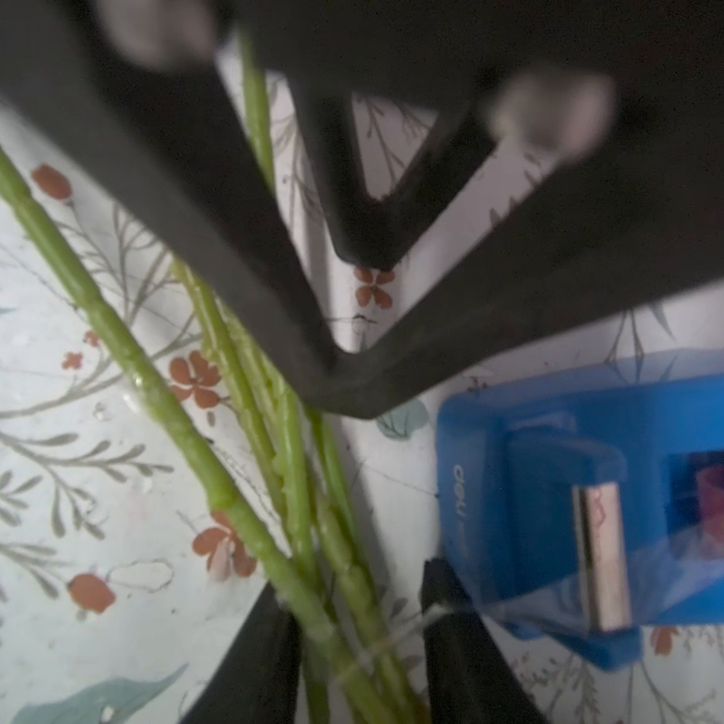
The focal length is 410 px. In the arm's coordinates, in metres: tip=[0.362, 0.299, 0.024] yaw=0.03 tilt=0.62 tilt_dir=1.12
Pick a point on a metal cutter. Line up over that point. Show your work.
Metal cutter: at (601, 551)
Where the gripper would land: (359, 575)
Offset right in the image ~ 0.033 m
Offset up in the image ~ 0.016 m
Image right, in the arm's axes = (cos(yaw), sin(yaw)) = (cos(0.03), sin(0.03)) = (1.000, 0.030)
Image up, in the arm's axes = (-sin(yaw), cos(yaw)) = (-0.030, 1.000)
Move = offset right * image right + offset up * image up = 0.033 * (1.000, 0.030) + 0.016 * (-0.030, 1.000) = (0.033, 0.017) m
Target = tip + move = (0.362, 0.299) + (0.033, 0.017) = (0.395, 0.316) m
Length of the move = sqrt(0.033**2 + 0.017**2) = 0.037 m
Already lined up (within 0.02 m)? 0.037 >= 0.02, so no
